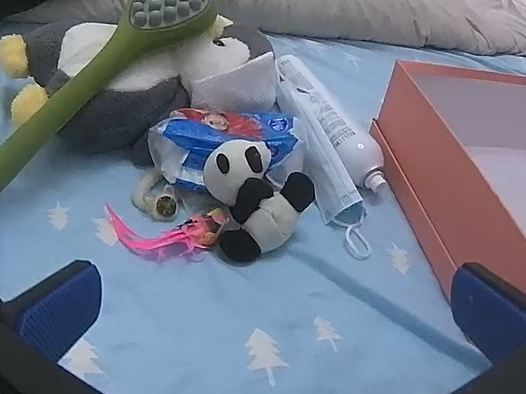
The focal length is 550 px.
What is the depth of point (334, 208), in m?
0.553
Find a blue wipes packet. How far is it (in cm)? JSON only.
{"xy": [188, 135], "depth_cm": 52.8}
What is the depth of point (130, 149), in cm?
58.3
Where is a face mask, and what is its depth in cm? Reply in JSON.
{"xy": [337, 197], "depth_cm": 55.3}
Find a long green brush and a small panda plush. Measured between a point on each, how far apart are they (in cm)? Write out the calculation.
Long green brush: at (171, 11), depth ~ 56.6 cm
Small panda plush: at (264, 213), depth ~ 48.9 cm
Gap across the image ~ 22.8 cm
Depth gap = 56.6 - 48.9 = 7.7 cm
Distance = sqrt(gap across the image**2 + depth gap**2) = sqrt(22.8**2 + 7.7**2) = 24.1 cm
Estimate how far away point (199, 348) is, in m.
0.403
